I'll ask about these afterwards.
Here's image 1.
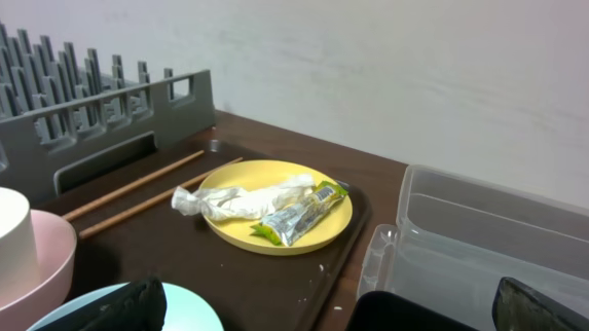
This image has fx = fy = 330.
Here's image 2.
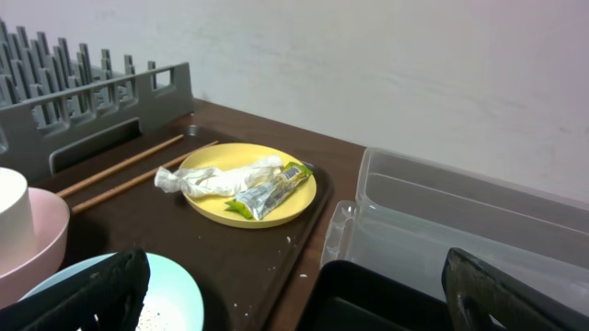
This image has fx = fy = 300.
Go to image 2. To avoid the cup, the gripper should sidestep right.
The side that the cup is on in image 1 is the left.
